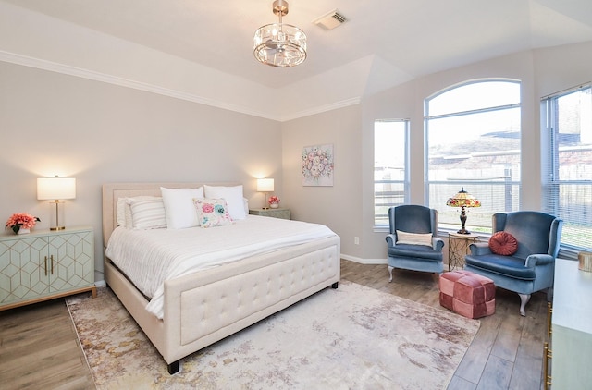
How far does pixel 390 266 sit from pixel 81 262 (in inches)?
139

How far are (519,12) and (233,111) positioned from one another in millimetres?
3747

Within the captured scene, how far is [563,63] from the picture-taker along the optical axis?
2848 mm

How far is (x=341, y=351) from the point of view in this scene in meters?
1.96

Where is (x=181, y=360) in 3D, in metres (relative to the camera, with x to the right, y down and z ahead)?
(-0.81, 1.18, 1.87)

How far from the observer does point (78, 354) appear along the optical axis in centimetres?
192

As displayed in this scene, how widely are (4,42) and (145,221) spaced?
216 centimetres

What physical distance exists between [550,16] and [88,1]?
14.0 ft

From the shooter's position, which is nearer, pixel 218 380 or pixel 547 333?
pixel 218 380

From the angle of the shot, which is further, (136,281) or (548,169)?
(548,169)

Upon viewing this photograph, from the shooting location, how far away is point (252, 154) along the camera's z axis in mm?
4777

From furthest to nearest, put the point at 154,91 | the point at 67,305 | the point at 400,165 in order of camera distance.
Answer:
the point at 400,165
the point at 154,91
the point at 67,305

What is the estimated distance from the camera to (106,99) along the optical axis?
323 centimetres

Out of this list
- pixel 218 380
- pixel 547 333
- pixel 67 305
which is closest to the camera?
pixel 218 380

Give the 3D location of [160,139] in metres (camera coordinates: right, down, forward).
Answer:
(-1.89, -0.78, 3.68)

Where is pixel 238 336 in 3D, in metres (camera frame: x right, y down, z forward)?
(-0.47, 1.16, 2.16)

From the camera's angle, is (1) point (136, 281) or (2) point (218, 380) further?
(1) point (136, 281)

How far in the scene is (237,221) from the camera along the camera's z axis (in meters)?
3.53

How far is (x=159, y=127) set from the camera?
367 centimetres

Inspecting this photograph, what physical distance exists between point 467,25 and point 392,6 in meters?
0.89

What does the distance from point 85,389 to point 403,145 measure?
14.6ft

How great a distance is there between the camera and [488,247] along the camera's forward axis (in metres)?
3.04

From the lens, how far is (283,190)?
17.4 feet
